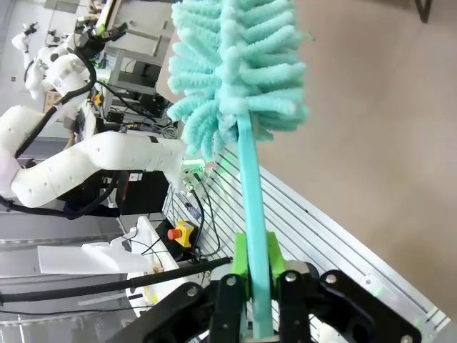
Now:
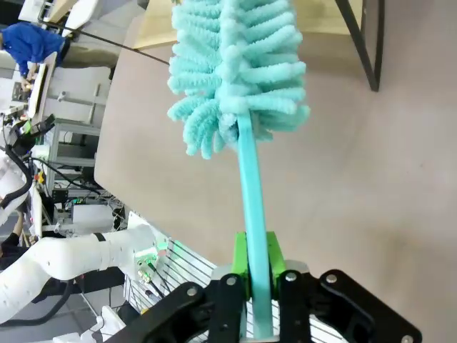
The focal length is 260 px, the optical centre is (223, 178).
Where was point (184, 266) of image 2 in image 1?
[228, 181]
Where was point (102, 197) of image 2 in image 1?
[157, 125]
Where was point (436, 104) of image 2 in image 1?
out of view
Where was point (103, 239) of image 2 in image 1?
[156, 141]
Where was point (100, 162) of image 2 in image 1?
[164, 74]
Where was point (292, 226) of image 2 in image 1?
[340, 129]
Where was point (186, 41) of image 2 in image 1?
moved
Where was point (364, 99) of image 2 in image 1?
[415, 26]
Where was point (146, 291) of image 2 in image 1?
[186, 204]
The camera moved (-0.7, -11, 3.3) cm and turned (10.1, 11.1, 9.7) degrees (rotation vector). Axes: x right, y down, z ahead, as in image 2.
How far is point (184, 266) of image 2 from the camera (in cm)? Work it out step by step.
In image 1: (228, 181)
Lens distortion: too large to triangulate
Estimated depth ≈ 74.3 cm
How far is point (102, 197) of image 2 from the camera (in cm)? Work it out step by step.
In image 1: (157, 125)
Lens distortion: too large to triangulate
Estimated depth ≈ 213.1 cm
